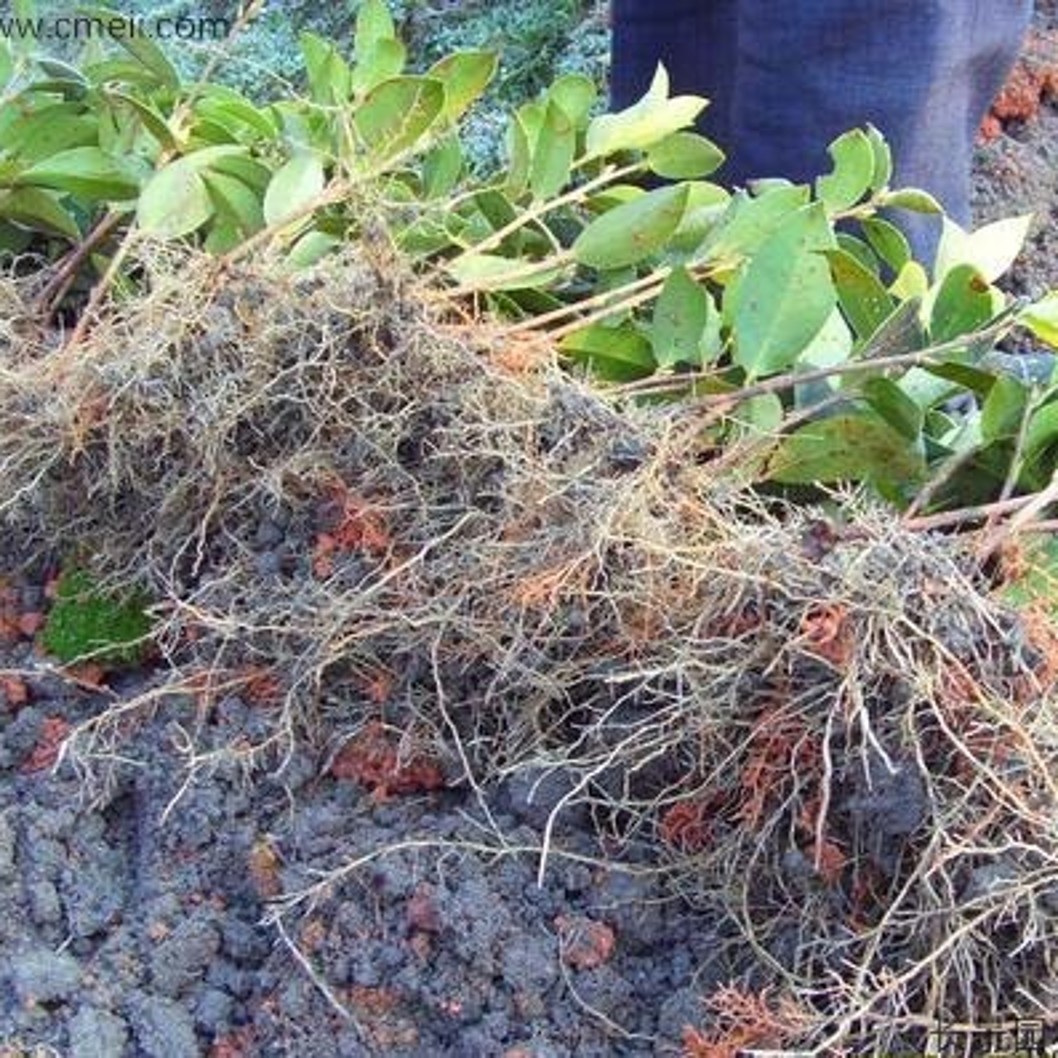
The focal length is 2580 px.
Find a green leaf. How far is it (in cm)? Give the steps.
Pixel: (846, 454)
Edges: (768, 459), (915, 451)
Apparent size = sqrt((915 - 768)^2 + (459 - 451)^2) = 147 px
Physical size: about 6.0 cm
Depth = focal length * physical size / apparent size = 2580 * 6.0 / 147 = 105.3 cm
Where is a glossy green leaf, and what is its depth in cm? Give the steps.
Pixel: (779, 305)
Edges: (755, 377), (800, 233)
Apparent size = sqrt((800 - 755)^2 + (377 - 233)^2) = 151 px
Physical size: about 6.2 cm
Depth = focal length * physical size / apparent size = 2580 * 6.2 / 151 = 105.9 cm
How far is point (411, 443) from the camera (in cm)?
104.6
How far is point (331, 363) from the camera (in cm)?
104.0
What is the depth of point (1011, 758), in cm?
89.7
